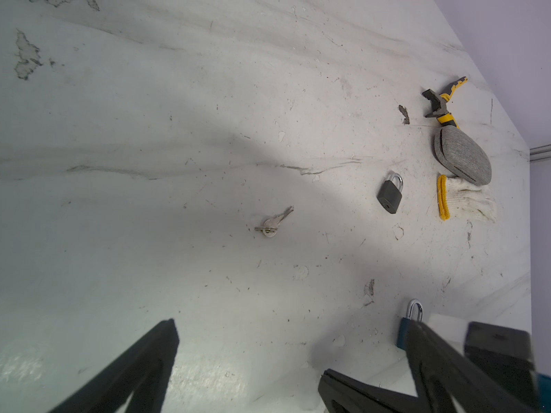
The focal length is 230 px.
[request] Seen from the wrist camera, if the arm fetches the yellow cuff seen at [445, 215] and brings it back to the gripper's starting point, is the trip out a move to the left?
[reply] no
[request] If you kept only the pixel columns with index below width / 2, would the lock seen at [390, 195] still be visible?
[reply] no
